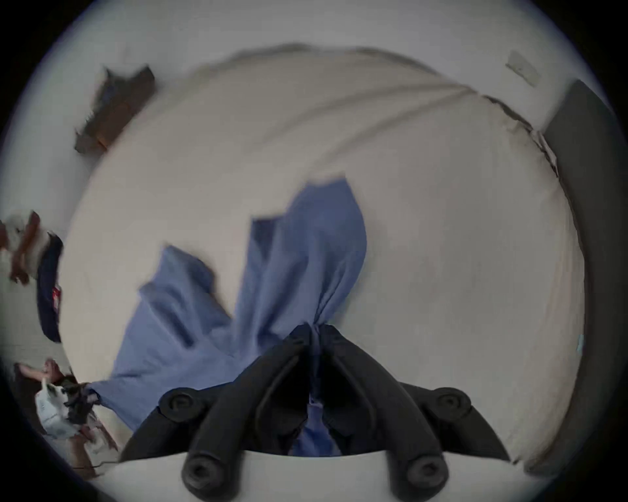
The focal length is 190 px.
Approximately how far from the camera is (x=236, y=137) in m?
0.27

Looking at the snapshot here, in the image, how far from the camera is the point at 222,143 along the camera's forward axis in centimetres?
27.1

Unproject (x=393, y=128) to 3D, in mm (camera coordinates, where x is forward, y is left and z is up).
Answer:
(250, -133, 205)

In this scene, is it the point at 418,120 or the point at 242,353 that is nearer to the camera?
the point at 242,353

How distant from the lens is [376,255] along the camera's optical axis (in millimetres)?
191

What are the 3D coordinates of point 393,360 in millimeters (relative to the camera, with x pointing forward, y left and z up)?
(157, -81, -111)

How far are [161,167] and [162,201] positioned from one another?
4.42 inches

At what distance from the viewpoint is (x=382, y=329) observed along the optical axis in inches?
6.61

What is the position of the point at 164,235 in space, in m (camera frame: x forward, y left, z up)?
(0.228, 0.232, 0.025)

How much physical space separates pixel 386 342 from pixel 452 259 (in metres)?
0.12

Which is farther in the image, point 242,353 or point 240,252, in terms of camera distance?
point 240,252

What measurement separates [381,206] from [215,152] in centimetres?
28.4

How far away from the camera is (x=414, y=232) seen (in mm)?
195

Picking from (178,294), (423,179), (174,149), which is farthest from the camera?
(174,149)

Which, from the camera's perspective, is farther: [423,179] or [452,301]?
[423,179]

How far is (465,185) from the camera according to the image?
20.9 centimetres

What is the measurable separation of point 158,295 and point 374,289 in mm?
269

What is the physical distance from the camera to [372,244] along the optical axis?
19.5 centimetres

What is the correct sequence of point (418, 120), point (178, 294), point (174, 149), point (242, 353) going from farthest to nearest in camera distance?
point (174, 149)
point (418, 120)
point (178, 294)
point (242, 353)

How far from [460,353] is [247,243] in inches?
10.92

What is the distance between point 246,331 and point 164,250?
17.3 centimetres

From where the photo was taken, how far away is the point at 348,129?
0.25m

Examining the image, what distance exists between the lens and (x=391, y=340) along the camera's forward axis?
16.3 centimetres
